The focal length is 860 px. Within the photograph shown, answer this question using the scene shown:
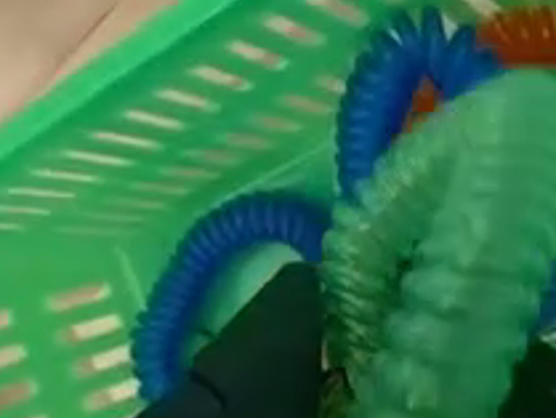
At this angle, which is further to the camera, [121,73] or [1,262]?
[1,262]

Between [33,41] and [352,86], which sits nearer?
[352,86]

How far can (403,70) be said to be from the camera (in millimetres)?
133

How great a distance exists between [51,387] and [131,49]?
0.08m

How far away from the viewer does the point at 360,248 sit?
0.09 metres

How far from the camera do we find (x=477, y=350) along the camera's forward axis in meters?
0.07

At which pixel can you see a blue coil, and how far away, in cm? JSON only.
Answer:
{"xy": [238, 240], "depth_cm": 16.5}

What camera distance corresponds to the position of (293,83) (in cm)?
14.0

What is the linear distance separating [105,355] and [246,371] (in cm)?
11.2

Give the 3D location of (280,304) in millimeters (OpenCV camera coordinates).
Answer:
(0, 10, 91)

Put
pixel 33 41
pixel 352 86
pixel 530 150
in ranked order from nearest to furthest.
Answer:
1. pixel 530 150
2. pixel 352 86
3. pixel 33 41

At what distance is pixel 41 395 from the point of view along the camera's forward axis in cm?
16.9

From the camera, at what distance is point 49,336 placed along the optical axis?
0.572 ft

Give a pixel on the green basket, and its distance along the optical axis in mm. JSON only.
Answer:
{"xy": [81, 201], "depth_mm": 157}

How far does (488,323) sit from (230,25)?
5.8cm

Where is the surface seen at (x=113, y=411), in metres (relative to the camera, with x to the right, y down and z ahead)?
(-0.034, 0.041, 0.177)

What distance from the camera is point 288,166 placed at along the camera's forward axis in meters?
0.17

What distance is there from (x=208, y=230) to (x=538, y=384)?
0.332ft

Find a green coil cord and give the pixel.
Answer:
[448, 291]

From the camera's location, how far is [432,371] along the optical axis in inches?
2.98
